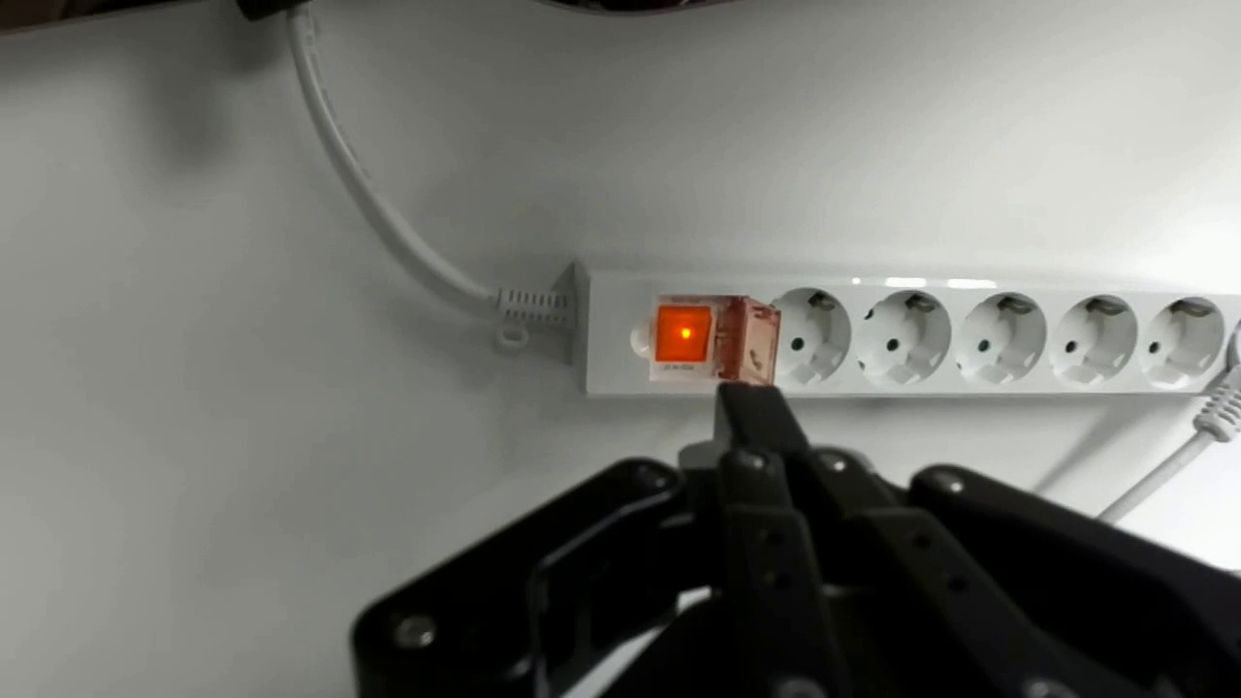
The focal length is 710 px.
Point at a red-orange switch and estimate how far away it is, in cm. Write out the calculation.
Position in the image: (683, 321)
Opposite edges: (682, 362), (684, 305)
Size in the image = sqrt((684 - 682)^2 + (362 - 305)^2) = 57 px
Actual size ≈ 2.1 cm
Depth = focal length * actual size / size in the image = 710 * 2.1 / 57 = 26.2 cm
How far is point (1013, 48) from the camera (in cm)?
29.5
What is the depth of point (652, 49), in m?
0.272
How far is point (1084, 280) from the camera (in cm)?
32.8
